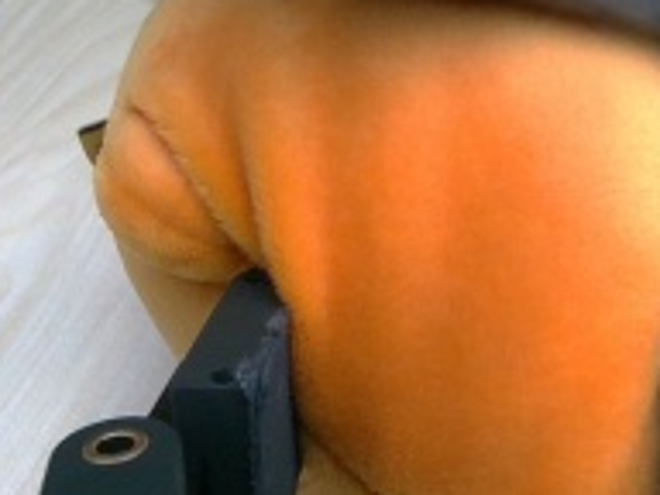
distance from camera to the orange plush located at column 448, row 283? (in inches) 3.2in.
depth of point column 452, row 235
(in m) 0.080m.
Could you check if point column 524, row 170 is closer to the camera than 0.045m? No.
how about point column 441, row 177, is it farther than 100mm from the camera No.
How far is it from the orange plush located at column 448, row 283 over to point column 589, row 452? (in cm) 2.3cm.
